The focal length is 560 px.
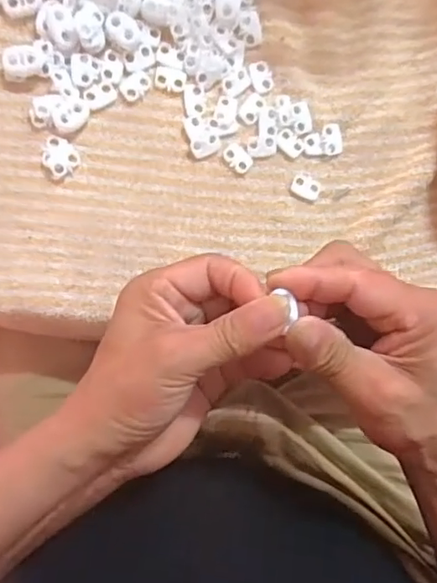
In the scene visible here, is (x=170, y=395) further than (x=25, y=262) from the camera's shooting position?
No

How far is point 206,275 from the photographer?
288 millimetres

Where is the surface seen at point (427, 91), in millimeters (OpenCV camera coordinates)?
(136, -126, 382)

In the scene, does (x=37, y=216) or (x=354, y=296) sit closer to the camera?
(x=354, y=296)

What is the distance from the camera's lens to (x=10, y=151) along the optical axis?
1.122ft

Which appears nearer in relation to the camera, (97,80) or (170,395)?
(170,395)

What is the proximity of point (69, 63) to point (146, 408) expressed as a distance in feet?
0.702

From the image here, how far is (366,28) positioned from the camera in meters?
0.378

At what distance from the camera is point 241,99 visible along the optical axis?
366 millimetres

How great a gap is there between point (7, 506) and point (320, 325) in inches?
6.96

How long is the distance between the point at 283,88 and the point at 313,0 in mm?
62

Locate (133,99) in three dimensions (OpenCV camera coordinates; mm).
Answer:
(-50, -112, 355)

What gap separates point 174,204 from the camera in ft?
1.166

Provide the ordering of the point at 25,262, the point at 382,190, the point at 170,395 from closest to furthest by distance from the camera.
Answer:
1. the point at 170,395
2. the point at 25,262
3. the point at 382,190

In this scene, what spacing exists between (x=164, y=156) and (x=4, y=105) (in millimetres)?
96

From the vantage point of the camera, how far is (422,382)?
266mm

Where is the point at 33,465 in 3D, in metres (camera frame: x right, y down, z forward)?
(-0.091, 0.086, 0.269)

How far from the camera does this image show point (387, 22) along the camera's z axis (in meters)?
0.380

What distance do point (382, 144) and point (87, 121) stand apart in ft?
0.612

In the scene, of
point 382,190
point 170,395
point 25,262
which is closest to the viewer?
point 170,395

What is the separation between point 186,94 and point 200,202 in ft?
0.212

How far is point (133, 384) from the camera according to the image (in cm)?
25.6

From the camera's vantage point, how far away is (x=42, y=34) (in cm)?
34.4
